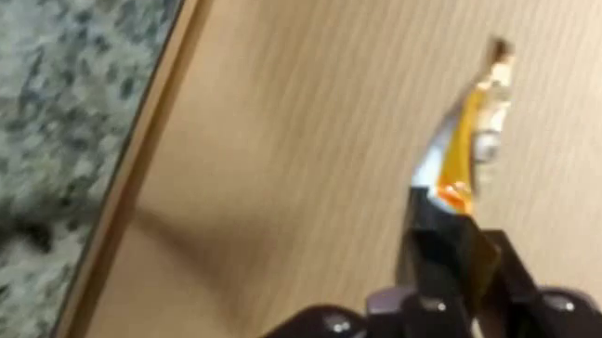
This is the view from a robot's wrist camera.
Check whether the distance from the camera to the point at x=80, y=333 exceeds 20 centimeters. (Y/N)
Y.

I'm wondering how far the point at x=80, y=333 is from the box floor near x=299, y=129. [cm]
12.1 centimeters.

In three-dimensional space, how far apart are the point at x=116, y=5 and the point at x=380, y=117, in cm?
12.1 centimeters.

How far is the point at x=116, y=5 from where the picture was taken, in cm?
27.4 centimeters.

What distance separates the box floor near x=299, y=129 from the camera, in cm?
29.7 centimeters.

Next, the distance between the point at x=377, y=106 and the point at x=503, y=289. [cm]
17.7 centimeters.

